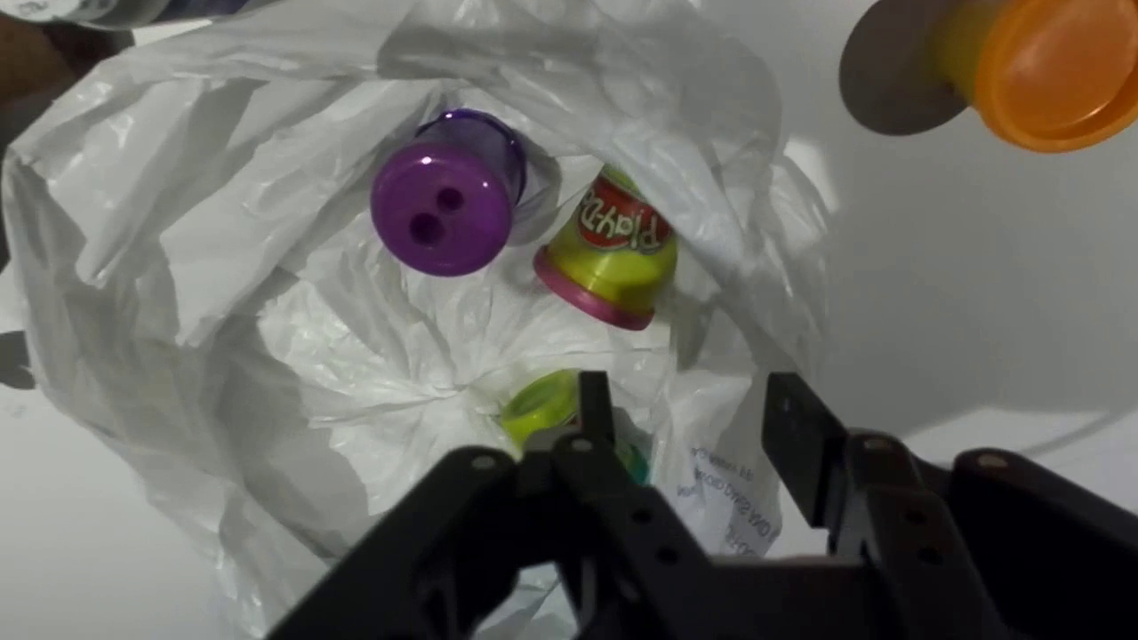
Prompt: the purple tub, width
[cm] Reply in plain English.
Response: About 4.3 centimetres, judging by the image.

Prompt: distance from the pink lid near [590, 299] to the purple tub near [453, 223] (cm)? Reply in plain English.
Response: That's roughly 5.5 centimetres.

Prompt: Let me know the depth of the pink lid. [cm] Reply in plain English.
Response: 23.0 centimetres.

Prompt: Can you tell how far the purple tub is from the camera (cm)? Reply in plain English.
Response: Around 20.7 centimetres.

